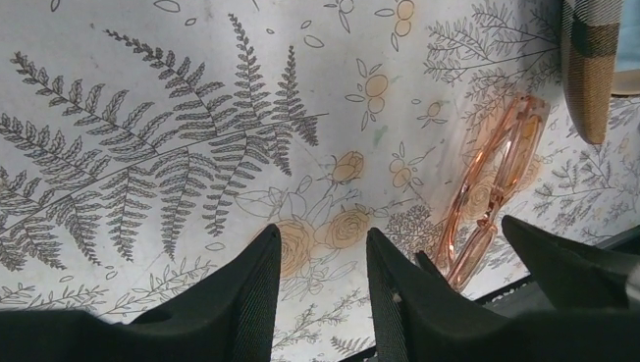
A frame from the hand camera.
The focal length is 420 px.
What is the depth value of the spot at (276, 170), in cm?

I'd estimate 20.1 cm.

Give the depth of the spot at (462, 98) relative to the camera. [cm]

Maybe 23.5 cm.

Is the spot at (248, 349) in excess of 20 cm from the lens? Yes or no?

no

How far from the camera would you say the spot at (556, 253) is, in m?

Close to 0.205 m.

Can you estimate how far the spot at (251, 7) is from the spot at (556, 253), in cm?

About 18.1 cm.

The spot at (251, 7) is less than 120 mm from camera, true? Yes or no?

no

